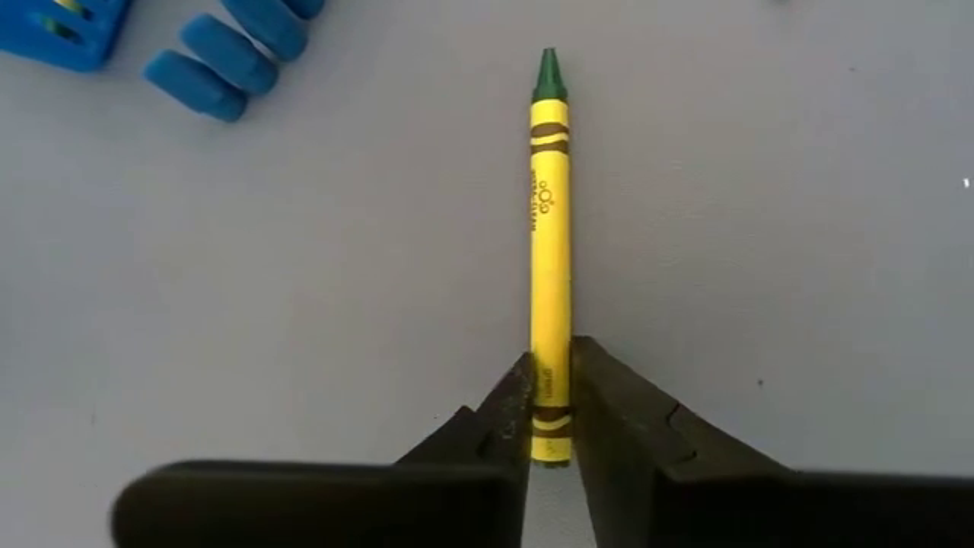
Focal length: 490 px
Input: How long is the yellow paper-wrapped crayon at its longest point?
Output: 9.3 cm
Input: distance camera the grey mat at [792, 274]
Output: 10.3 cm
